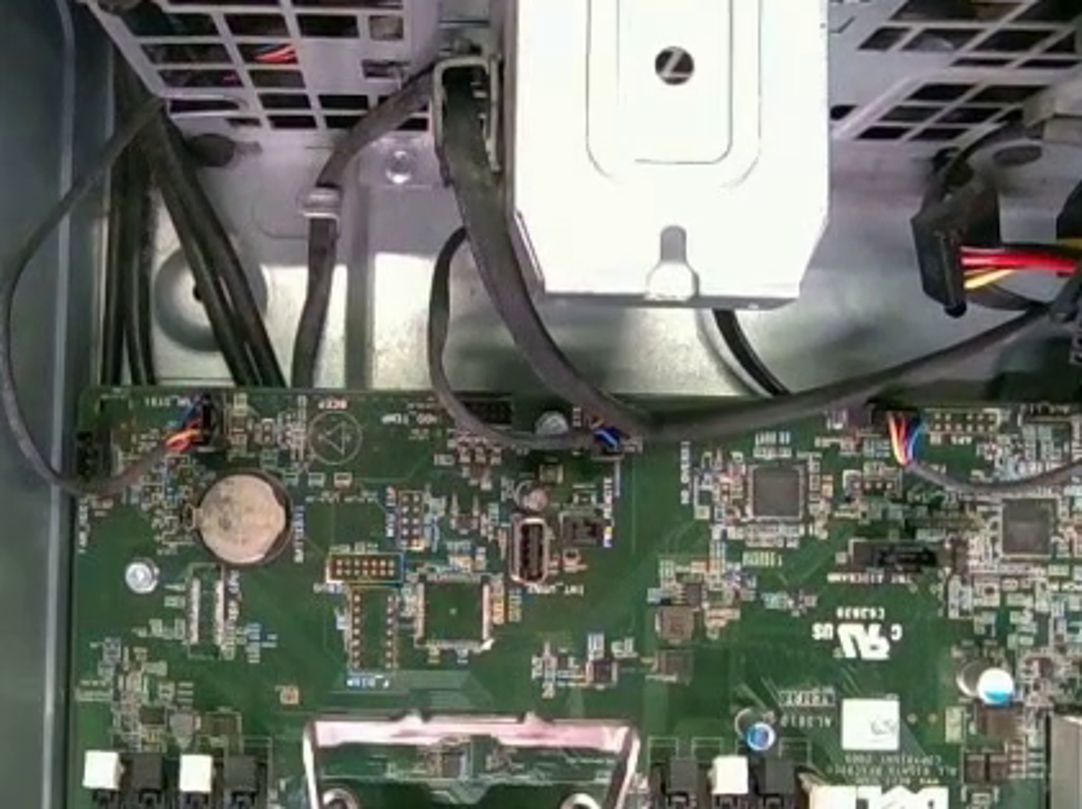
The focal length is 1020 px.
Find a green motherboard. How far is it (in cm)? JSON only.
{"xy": [366, 627], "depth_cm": 23.4}
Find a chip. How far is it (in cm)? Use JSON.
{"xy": [777, 486], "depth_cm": 23.4}
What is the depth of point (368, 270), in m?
0.251
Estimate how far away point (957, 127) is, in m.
0.231
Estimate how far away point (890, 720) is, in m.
0.232
